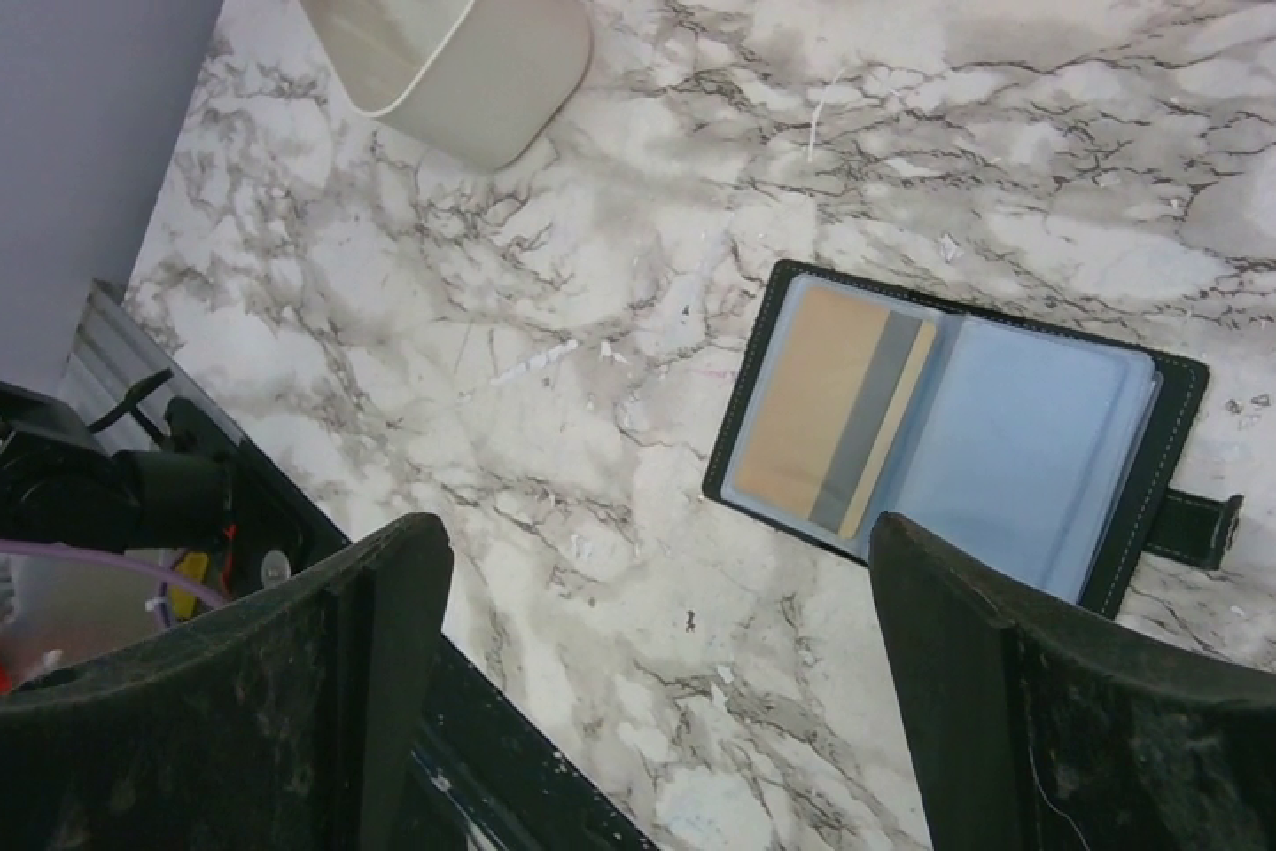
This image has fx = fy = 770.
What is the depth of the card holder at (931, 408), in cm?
26.2
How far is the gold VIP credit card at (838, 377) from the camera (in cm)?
29.3
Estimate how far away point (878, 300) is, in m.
0.289
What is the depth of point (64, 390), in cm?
67.3
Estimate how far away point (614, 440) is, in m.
0.359
